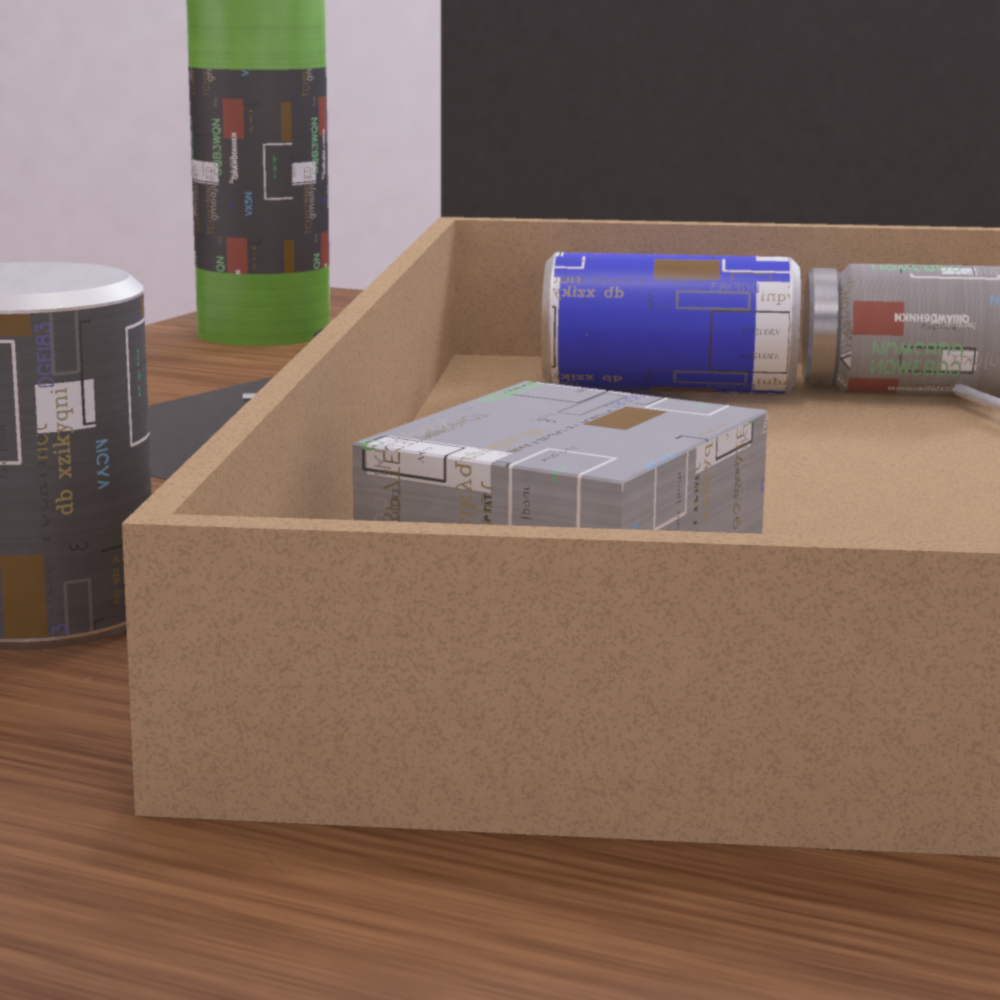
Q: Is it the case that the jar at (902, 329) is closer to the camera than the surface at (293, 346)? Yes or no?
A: yes
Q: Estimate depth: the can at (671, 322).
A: I'd say 92.6 cm.
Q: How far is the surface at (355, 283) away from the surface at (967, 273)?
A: Approximately 316.0 cm.
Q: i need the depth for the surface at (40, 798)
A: Its depth is about 49.6 cm.
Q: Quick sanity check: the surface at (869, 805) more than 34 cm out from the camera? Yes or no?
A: yes
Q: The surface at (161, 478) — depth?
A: 80.5 cm.
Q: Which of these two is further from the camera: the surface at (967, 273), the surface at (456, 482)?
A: The surface at (967, 273) is the more distant one.
